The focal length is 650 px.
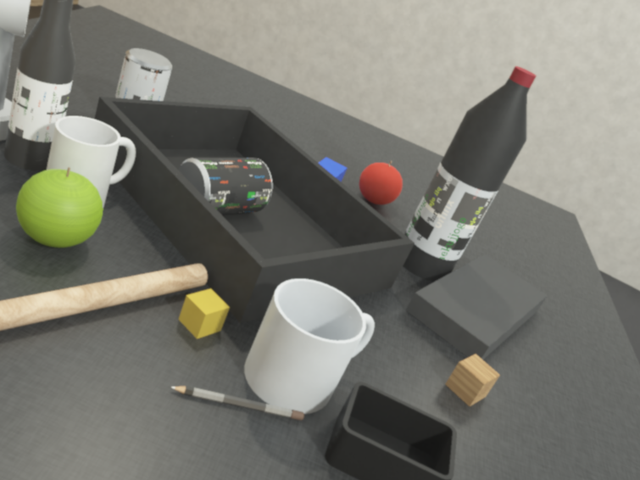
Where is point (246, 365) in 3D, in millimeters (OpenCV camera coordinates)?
(-72, 123, 636)

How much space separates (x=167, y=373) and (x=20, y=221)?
224 mm

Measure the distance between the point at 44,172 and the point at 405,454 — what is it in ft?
1.496

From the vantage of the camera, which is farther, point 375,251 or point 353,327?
point 375,251

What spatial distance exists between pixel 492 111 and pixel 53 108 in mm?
539

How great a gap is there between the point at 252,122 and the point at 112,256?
15.72 inches

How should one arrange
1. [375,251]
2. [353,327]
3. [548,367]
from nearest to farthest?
[353,327] → [375,251] → [548,367]

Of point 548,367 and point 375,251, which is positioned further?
point 548,367

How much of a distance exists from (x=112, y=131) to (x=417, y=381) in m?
0.454

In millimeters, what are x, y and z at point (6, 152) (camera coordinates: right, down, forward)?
(-382, -107, 795)

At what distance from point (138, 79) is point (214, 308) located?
16.47 inches

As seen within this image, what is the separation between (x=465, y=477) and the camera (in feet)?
2.056

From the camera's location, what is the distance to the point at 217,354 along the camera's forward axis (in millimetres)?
643

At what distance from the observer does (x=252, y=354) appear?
0.625m

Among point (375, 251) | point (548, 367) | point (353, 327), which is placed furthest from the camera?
point (548, 367)

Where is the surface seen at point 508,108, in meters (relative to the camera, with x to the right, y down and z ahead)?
(0.241, -0.168, 0.832)

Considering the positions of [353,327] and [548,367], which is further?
[548,367]

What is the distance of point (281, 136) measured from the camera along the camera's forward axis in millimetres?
994

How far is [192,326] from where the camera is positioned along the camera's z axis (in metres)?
0.654

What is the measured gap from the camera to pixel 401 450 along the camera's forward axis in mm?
621

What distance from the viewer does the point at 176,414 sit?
0.561 meters

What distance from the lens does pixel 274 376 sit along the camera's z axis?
0.600 metres

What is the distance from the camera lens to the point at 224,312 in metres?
0.660
